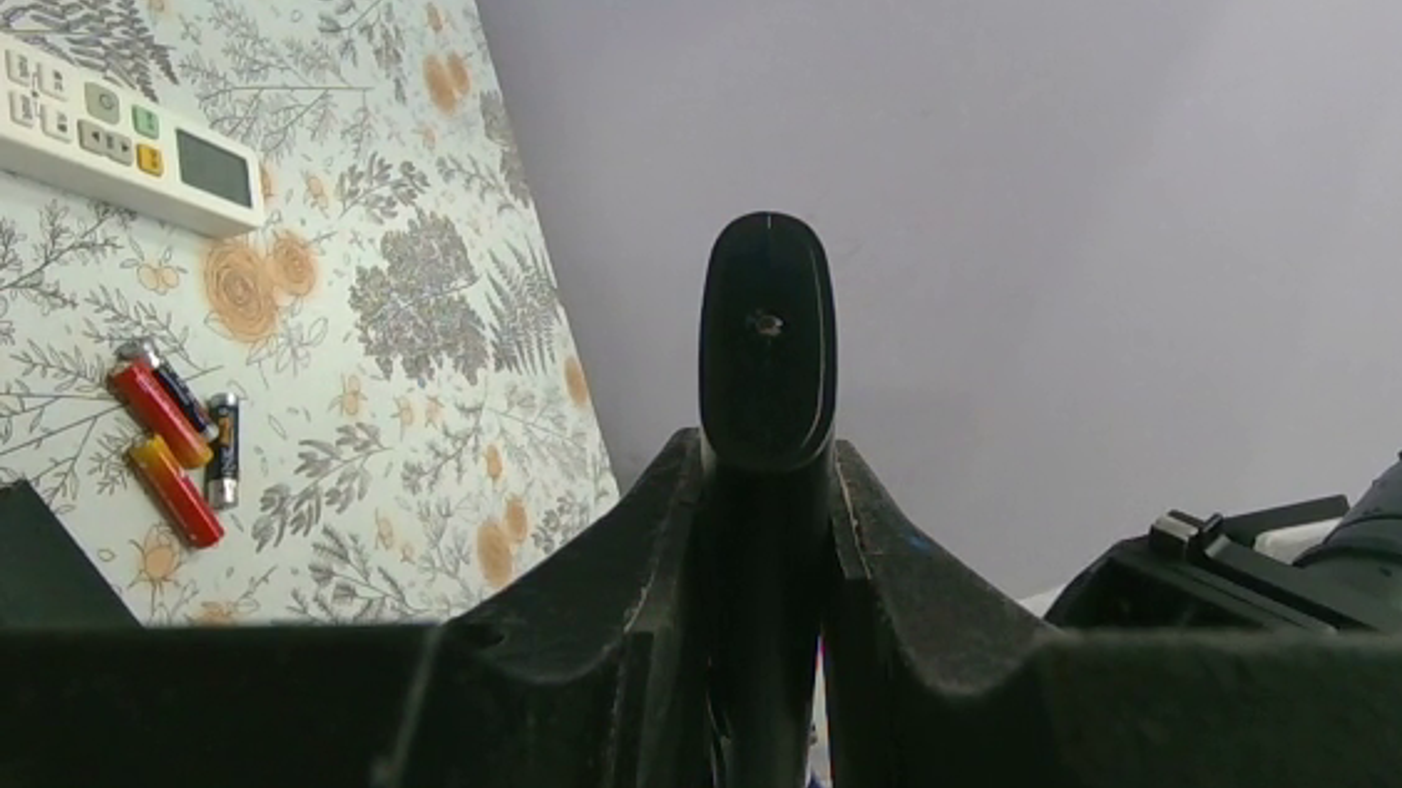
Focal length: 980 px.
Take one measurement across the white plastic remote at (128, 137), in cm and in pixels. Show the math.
True span ~ 3.7 cm
Opposite edges: (107, 199), (142, 98)
Span in the image = sqrt((142 - 107)**2 + (199 - 98)**2) = 107 px
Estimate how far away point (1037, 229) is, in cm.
76.4
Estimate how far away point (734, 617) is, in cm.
11.1
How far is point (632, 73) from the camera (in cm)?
78.0
